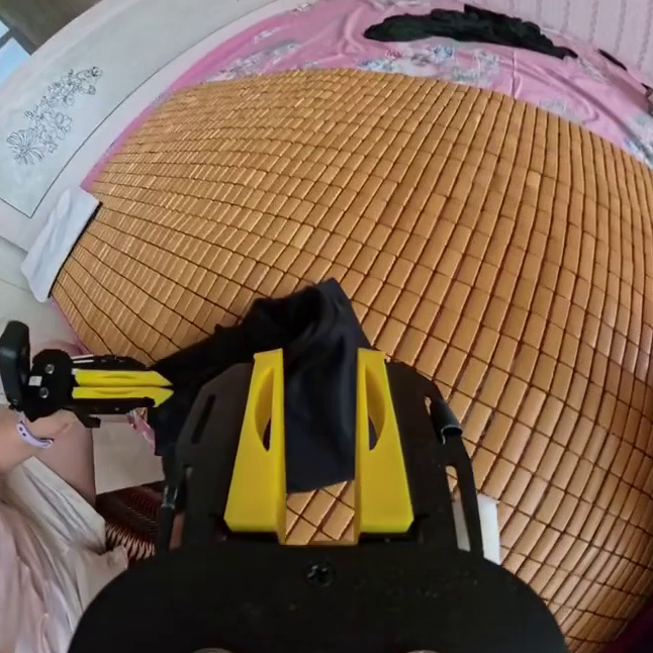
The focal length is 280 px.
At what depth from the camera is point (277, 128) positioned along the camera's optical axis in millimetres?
545

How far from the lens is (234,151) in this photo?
555 millimetres

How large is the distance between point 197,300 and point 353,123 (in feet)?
1.496

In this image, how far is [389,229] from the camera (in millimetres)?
396

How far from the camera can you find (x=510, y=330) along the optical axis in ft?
1.000

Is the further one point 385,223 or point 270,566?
point 385,223

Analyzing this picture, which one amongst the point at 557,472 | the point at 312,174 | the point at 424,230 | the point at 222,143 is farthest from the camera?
the point at 222,143

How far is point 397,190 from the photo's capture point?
1.365 feet

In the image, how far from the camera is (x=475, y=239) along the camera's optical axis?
0.358 meters

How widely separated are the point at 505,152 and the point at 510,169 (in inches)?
1.83

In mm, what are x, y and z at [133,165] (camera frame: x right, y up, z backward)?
(-605, 531, -707)

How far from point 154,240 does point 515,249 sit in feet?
2.122

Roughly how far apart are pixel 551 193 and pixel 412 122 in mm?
286

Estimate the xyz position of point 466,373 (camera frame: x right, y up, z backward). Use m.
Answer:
(0.161, -0.051, -0.301)

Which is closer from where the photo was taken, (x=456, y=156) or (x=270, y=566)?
(x=270, y=566)

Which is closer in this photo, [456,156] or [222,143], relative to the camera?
[456,156]

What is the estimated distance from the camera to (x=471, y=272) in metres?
0.344

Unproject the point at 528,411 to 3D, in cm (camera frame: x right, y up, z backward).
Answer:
(23.2, -9.2, -26.8)

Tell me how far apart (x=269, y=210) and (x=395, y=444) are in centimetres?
46.2

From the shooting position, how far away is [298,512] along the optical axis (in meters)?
0.288

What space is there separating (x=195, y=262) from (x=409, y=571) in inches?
20.10

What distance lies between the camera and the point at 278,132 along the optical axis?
0.537 metres

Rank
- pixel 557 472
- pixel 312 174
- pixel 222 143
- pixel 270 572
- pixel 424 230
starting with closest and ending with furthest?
1. pixel 270 572
2. pixel 557 472
3. pixel 424 230
4. pixel 312 174
5. pixel 222 143
